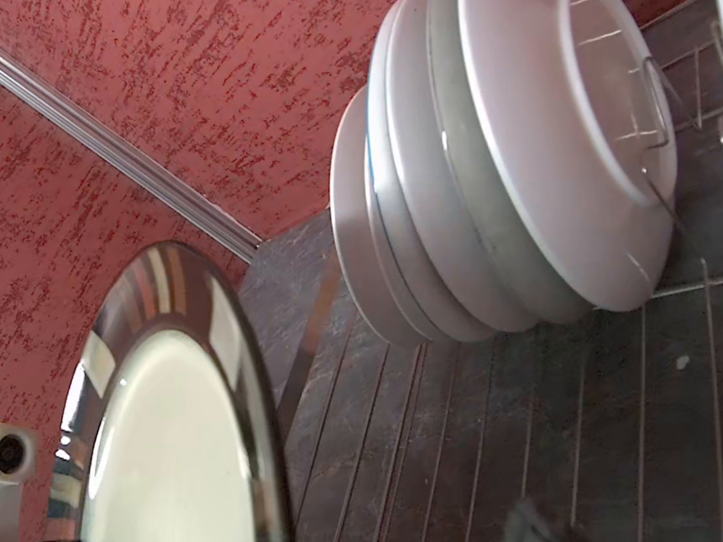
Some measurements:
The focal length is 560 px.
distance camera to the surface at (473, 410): 16.9 inches.
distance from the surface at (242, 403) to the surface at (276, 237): 30.4 inches.
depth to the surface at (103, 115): 32.7 inches.
